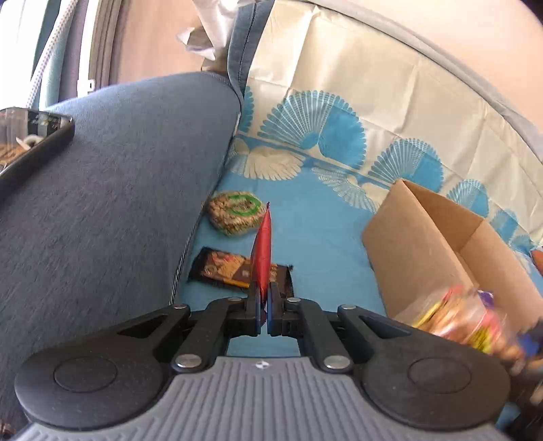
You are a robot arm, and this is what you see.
### depth check: the dark bar packet at pixel (x=230, y=269) beyond the round green-ringed snack at pixel (x=235, y=217)?
A. Yes B. No
B. No

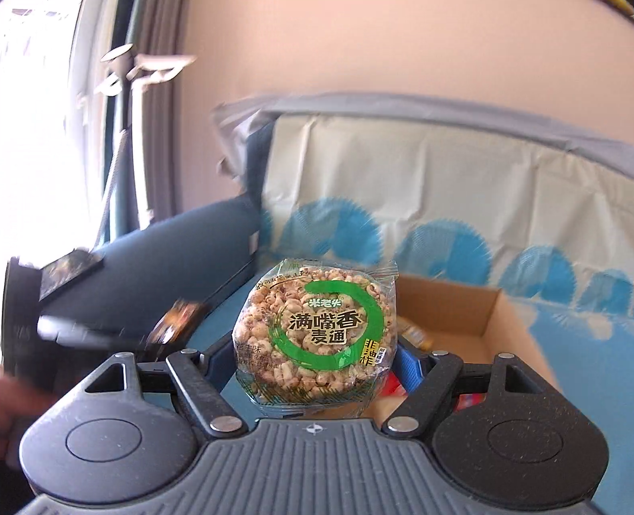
### depth check: the point at (x=493, y=341) beyond the snack package at pixel (x=317, y=333)?
A. No B. Yes
B. Yes

